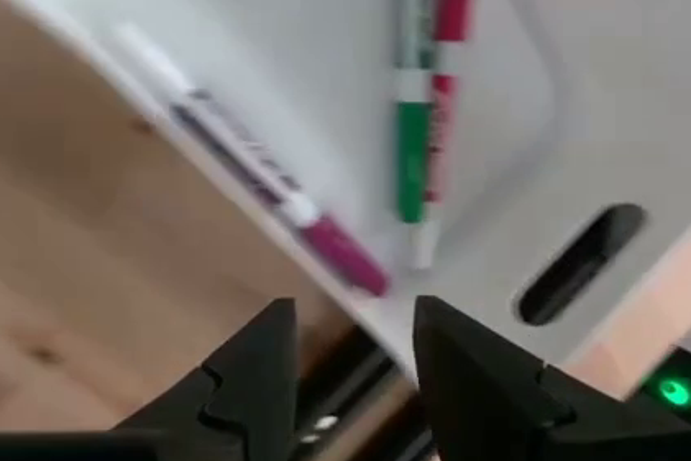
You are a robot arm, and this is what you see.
**Question:** Hauling the pink marker seen at (x=243, y=153) over to the green marker seen at (x=411, y=53), which side of the pink marker seen at (x=243, y=153) is the trailing side, right or left?
[A] left
[B] right
**Answer:** [A]

**Question:** If the arm on the image's left takes whichever of the two is further left, which does it take, the green marker seen at (x=411, y=53) or the pink marker seen at (x=243, y=153)?
[A] the pink marker
[B] the green marker
**Answer:** [A]

**Question:** If a level laser beam moves upward across the image from its bottom, which of the green marker seen at (x=411, y=53) or the pink marker seen at (x=243, y=153) does it cross first?
[A] the green marker
[B] the pink marker
**Answer:** [B]

